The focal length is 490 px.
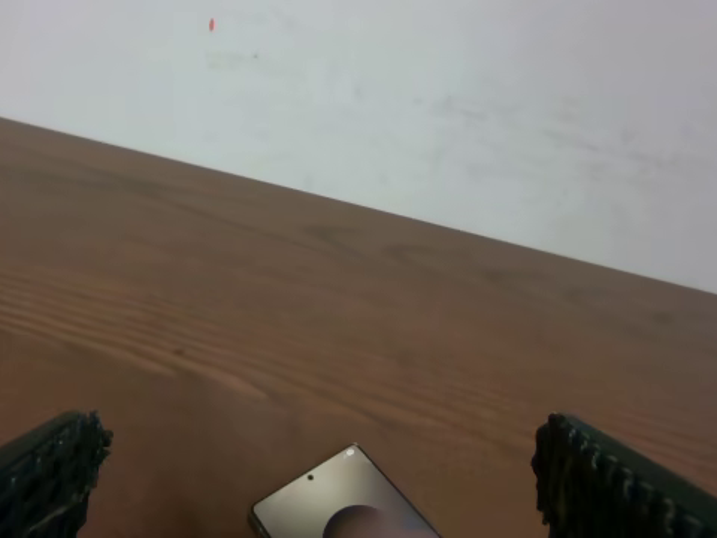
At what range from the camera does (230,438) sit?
0.28 m

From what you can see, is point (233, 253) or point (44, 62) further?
point (44, 62)

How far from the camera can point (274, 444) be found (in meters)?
0.28

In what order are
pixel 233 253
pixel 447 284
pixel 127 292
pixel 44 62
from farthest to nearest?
pixel 44 62 > pixel 447 284 > pixel 233 253 > pixel 127 292

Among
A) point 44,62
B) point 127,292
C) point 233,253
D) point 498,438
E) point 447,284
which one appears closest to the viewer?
point 498,438

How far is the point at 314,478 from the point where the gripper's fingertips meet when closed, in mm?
185

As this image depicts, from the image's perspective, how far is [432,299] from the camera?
0.47 metres

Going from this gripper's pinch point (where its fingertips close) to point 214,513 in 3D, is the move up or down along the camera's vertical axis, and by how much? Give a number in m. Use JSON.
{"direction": "down", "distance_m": 0.091}

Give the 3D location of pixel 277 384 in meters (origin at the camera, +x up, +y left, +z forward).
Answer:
(-0.079, 0.056, 0.326)

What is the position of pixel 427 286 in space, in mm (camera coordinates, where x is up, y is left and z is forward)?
(-17, -68, 493)

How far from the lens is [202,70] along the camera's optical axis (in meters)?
0.55

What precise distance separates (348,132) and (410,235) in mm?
142

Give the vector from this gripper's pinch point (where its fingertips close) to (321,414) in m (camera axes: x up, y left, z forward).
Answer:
(-0.061, 0.016, 0.221)

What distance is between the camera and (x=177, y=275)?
1.309 feet

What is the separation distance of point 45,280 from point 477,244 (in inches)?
18.31

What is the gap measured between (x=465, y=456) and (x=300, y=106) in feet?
1.37

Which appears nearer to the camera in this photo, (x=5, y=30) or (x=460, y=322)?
(x=460, y=322)

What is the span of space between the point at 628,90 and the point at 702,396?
32.4 centimetres

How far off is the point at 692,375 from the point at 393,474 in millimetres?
347

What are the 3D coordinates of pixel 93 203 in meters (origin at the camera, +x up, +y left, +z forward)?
(0.064, 0.262, 0.459)

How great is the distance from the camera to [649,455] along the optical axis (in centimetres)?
36.8

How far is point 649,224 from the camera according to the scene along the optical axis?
0.63 meters

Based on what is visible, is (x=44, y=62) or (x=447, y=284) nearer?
(x=447, y=284)

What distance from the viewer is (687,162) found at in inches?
23.18

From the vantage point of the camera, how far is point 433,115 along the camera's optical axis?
0.57 m

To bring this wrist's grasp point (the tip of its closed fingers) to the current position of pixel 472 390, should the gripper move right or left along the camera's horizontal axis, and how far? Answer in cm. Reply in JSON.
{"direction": "right", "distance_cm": 9.4}

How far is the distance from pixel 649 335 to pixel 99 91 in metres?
0.67
